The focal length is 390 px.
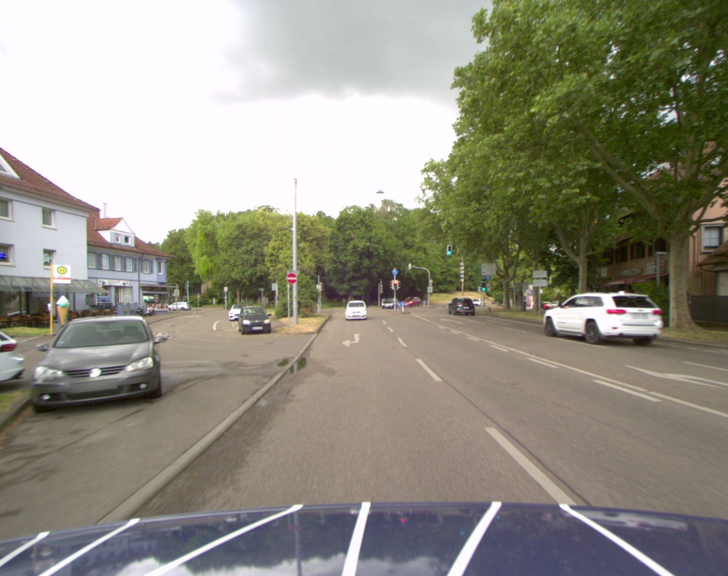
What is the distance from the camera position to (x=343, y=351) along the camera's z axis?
526 inches

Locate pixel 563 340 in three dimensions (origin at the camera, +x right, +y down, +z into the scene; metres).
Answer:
(7.69, 2.05, 14.77)

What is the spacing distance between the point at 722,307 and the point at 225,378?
25.7 meters

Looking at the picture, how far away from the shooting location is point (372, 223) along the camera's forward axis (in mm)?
64691

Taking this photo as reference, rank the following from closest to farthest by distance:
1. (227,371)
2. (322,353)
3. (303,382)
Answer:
(303,382) < (227,371) < (322,353)

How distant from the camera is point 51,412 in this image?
5.50 metres

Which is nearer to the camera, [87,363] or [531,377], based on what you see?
[87,363]

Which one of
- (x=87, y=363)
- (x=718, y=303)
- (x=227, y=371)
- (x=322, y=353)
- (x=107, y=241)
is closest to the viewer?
(x=87, y=363)

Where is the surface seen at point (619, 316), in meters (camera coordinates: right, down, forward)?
(7.69, 0.87, 11.54)

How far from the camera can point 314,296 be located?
107ft

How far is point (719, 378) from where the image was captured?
24.9 ft

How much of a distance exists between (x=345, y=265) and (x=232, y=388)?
5837cm

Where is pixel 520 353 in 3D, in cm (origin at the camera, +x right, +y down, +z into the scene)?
(468, 195, 1144)

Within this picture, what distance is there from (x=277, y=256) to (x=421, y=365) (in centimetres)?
3297

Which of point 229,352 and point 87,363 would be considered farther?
point 229,352

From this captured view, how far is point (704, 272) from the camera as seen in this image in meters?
24.5

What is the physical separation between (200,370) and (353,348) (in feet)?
18.1

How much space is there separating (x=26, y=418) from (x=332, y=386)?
16.3 feet

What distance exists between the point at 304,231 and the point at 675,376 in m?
37.1

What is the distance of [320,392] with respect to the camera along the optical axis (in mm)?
7632

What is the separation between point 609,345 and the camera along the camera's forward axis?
1188 centimetres

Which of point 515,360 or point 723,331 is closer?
point 515,360

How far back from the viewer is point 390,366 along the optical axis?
10007 millimetres
